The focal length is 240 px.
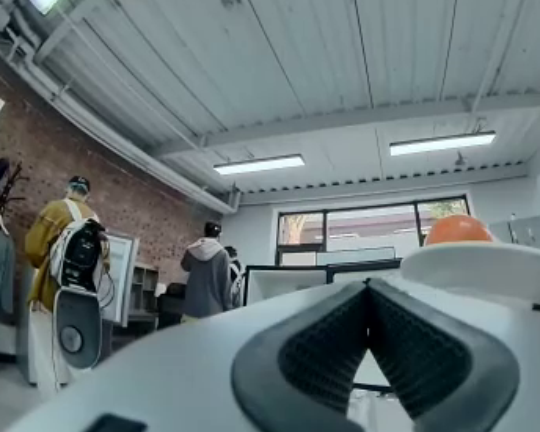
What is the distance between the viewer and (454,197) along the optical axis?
322.4 cm

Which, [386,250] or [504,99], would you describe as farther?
[386,250]

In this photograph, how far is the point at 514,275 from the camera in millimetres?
81

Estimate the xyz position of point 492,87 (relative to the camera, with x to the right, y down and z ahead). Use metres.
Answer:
(2.060, -1.211, 1.357)

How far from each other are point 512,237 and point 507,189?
1114 mm

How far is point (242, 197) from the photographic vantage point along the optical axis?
4767 millimetres

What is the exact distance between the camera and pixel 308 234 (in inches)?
173.19

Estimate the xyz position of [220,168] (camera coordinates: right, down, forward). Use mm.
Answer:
(-622, -562, 3022)

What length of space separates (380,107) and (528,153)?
115.07 inches

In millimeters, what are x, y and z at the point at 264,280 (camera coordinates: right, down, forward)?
(-32, 299, 1155)

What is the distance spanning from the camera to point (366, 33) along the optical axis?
1.317 metres

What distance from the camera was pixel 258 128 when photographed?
8.612 ft

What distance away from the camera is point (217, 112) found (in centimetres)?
253.8

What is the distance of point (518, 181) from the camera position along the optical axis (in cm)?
253.0

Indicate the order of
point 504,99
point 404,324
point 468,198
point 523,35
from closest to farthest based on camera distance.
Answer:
point 404,324 < point 523,35 < point 504,99 < point 468,198

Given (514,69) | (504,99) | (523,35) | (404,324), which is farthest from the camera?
(504,99)

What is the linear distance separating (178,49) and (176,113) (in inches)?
36.46

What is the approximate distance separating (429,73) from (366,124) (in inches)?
31.11

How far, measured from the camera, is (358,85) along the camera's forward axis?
182.3cm

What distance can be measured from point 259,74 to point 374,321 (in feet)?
7.399

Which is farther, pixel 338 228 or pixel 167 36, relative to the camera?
pixel 338 228

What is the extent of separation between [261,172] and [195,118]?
4.583 feet

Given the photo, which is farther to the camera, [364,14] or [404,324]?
[364,14]
